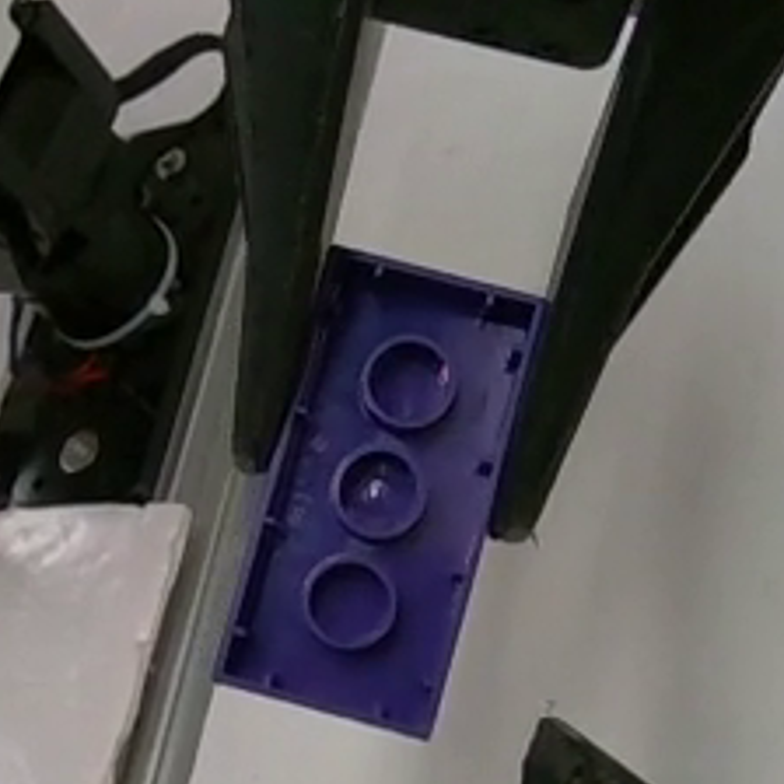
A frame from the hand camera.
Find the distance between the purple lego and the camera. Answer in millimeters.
That's 193 mm.
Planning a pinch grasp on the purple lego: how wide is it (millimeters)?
Probably around 31 mm.
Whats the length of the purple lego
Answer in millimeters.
close to 63 mm
